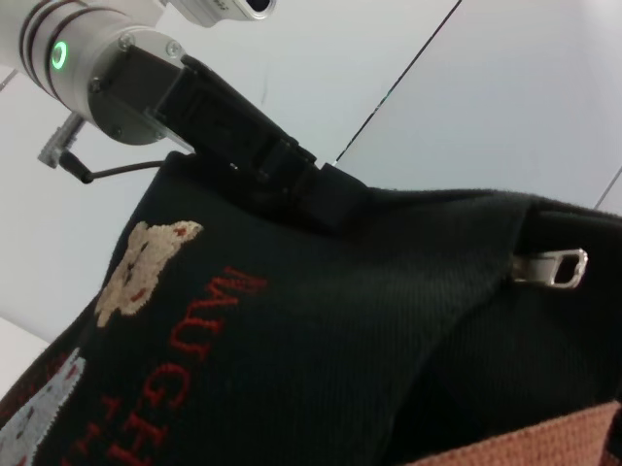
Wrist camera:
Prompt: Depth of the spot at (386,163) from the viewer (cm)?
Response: 79.7 centimeters

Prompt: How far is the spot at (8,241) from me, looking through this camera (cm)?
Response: 66.7 centimeters

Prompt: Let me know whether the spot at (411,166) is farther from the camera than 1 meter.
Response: Nope

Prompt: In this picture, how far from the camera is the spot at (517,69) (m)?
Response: 0.771 meters

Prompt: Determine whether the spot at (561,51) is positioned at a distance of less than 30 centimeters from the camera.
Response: Nope

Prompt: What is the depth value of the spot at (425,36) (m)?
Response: 0.889 meters

